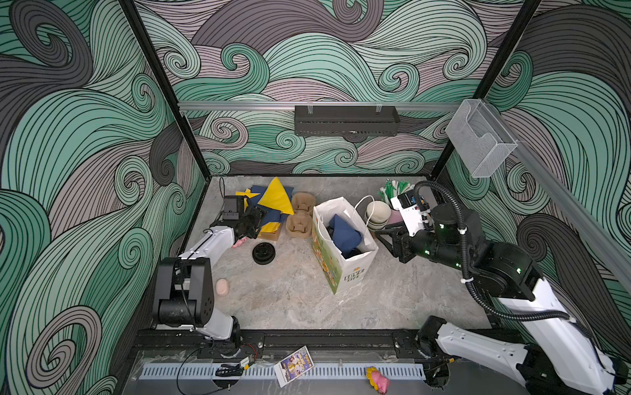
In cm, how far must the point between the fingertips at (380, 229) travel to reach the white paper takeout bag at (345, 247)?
18.5
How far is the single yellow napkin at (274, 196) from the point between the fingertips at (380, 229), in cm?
57.0
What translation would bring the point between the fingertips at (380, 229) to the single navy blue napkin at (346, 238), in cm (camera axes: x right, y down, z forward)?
-6.2, 5.3, 16.9
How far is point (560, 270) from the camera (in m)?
0.651
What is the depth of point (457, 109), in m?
0.933
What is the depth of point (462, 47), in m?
0.812
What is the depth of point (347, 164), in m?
1.234
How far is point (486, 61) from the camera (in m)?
0.848
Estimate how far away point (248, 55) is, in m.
0.840
